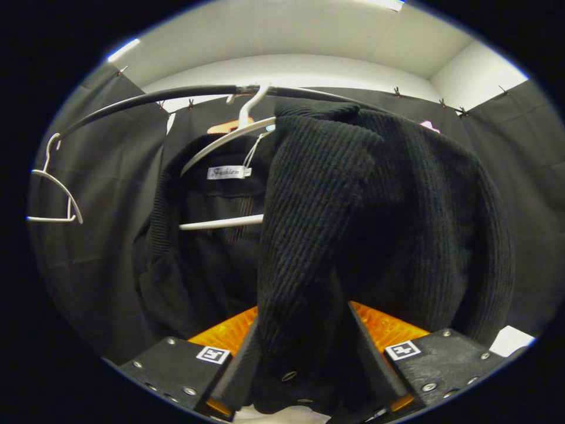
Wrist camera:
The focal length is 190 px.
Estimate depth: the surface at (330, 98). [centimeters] 21.1
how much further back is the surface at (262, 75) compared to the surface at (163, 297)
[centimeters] 95.4
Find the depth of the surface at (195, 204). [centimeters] 21.4
